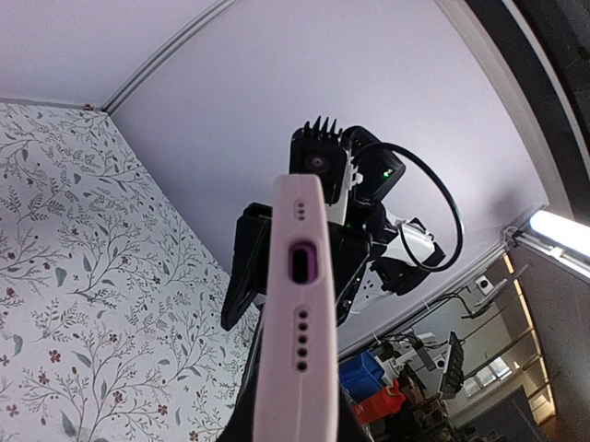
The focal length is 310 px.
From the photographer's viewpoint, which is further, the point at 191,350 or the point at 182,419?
the point at 191,350

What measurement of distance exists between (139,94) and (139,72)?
0.212 ft

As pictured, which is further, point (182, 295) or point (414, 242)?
point (182, 295)

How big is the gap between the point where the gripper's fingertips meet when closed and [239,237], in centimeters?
12.8

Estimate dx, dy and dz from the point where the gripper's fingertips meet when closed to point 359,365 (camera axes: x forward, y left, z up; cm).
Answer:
(83.6, -22.0, -43.2)

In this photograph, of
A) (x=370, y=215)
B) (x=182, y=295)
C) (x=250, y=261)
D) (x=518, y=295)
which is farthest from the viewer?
(x=518, y=295)

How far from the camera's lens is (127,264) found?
49.7 cm

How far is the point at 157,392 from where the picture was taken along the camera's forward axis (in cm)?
37.3

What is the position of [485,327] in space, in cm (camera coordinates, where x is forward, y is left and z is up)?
(370.9, -275.2, -157.9)

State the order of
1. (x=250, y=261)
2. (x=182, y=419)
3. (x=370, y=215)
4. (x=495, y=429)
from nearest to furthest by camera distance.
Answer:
(x=250, y=261) → (x=370, y=215) → (x=182, y=419) → (x=495, y=429)

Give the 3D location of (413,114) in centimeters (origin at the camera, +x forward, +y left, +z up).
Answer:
(76.2, -32.2, 27.0)

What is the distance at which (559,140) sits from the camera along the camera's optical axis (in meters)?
1.890

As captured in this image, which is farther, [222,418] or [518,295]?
[518,295]

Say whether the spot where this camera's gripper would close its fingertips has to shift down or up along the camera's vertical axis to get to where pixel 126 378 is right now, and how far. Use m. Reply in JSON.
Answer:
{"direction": "down", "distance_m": 0.167}

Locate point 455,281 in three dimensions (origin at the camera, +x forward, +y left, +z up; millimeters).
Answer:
(850, -495, -196)

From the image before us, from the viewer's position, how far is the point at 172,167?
2.661 ft

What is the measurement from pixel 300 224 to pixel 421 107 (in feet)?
2.701

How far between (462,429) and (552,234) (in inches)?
127.44

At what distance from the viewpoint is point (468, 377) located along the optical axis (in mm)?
3912

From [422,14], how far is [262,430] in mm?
951

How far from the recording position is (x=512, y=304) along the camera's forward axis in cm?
362.7

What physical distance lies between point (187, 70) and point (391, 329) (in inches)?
37.33

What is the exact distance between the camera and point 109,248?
0.480 meters

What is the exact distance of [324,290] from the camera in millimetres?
60

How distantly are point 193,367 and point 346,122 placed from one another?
0.657 m

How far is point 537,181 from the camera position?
2.543 ft

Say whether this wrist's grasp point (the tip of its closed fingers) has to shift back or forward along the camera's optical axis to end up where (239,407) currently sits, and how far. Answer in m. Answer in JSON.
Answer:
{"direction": "back", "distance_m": 0.027}
